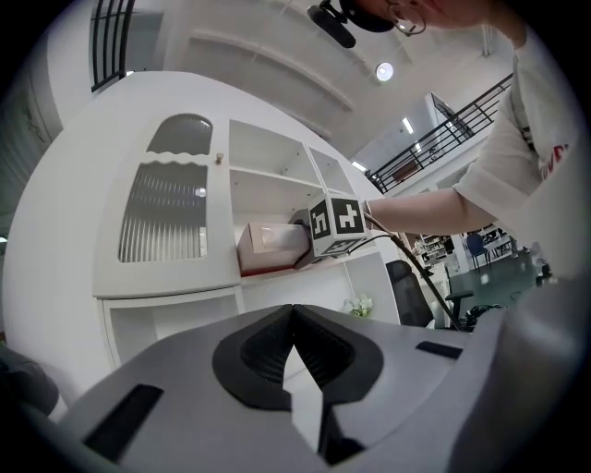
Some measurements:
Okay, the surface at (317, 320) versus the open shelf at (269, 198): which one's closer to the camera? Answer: surface at (317, 320)
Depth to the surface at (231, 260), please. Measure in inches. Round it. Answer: 10
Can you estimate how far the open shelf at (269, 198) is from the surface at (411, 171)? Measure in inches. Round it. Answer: 269
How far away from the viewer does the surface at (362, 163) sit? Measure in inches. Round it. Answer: 208
